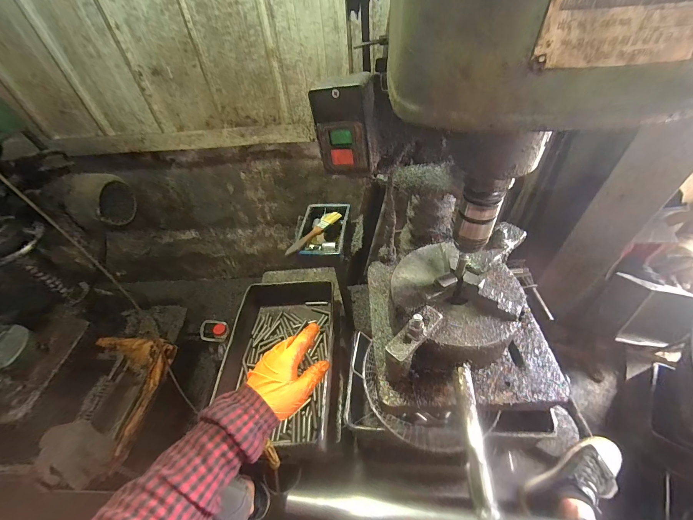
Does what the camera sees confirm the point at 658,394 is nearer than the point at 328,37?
No

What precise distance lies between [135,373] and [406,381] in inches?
37.25

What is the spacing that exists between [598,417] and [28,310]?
7.019 feet

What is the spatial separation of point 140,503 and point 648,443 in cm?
154.8

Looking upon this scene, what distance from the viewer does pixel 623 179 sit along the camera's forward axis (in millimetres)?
762

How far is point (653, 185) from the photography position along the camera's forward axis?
0.775 meters

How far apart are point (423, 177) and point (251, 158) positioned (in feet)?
3.375

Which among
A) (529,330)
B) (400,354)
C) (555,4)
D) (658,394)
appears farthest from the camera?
(658,394)

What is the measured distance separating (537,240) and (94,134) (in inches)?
73.87

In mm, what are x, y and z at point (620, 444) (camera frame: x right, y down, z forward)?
(1070, 719, 1140)

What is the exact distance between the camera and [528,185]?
1130 mm

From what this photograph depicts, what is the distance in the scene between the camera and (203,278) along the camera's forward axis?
1886 millimetres

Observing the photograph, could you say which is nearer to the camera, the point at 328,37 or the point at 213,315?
the point at 328,37

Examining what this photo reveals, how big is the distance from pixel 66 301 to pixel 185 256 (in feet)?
2.946

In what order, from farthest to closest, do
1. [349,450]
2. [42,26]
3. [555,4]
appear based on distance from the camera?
1. [42,26]
2. [349,450]
3. [555,4]

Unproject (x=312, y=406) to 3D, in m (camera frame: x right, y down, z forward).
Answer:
(-0.089, 0.377, 0.750)

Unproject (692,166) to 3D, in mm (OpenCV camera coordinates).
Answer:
(861, -233, 725)

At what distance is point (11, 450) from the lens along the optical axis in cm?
78.5

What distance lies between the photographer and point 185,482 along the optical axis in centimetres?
32.2

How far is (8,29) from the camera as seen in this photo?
3.092 ft

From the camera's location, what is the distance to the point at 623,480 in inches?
42.12

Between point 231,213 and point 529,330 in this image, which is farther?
point 231,213

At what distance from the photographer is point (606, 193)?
2.629 ft
